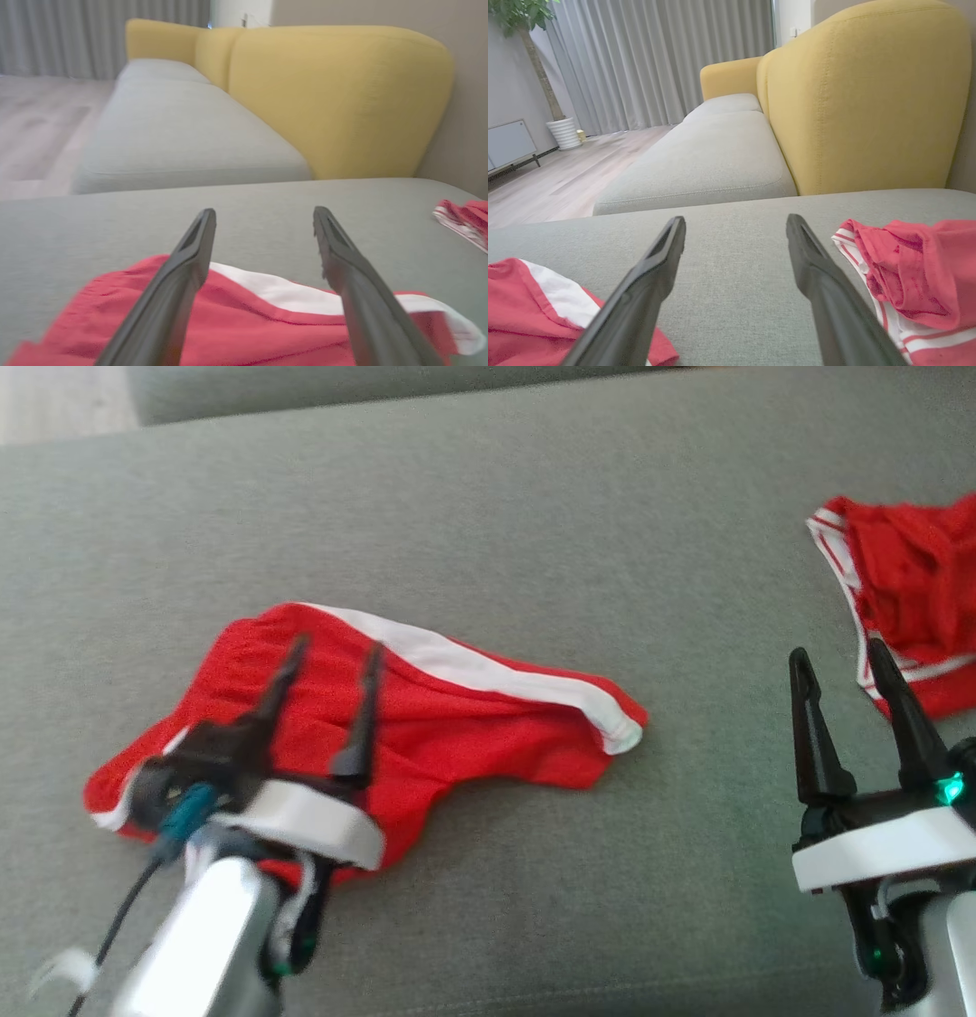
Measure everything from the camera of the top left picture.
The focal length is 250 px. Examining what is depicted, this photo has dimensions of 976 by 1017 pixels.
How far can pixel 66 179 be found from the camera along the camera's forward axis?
1.09m

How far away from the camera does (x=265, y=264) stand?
0.26m

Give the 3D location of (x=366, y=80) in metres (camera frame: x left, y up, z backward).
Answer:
(-0.282, 0.238, -0.557)

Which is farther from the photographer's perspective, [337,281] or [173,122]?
[173,122]

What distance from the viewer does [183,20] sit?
10.522ft

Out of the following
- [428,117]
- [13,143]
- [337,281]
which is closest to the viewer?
[337,281]

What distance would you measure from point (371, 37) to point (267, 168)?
1.285 ft

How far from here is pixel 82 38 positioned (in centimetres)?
297.5

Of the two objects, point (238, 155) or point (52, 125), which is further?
point (52, 125)

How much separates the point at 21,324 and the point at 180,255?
0.673ft

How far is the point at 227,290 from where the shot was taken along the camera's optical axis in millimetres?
198

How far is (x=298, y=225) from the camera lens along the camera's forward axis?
1.070 feet

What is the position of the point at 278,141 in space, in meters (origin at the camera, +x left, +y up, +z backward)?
(-0.105, 0.124, -0.748)

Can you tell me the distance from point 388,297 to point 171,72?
6.317 ft

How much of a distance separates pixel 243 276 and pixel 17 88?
315.4 cm

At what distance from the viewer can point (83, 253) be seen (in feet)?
0.84

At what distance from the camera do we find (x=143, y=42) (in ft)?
8.11

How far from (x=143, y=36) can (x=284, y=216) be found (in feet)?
9.00

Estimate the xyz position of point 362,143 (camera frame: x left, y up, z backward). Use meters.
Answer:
(-0.298, 0.098, -0.608)

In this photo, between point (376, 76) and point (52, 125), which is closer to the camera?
point (376, 76)

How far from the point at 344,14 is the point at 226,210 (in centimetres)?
109.2

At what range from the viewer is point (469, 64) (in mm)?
592

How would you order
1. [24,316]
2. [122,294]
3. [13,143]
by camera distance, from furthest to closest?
[13,143], [24,316], [122,294]
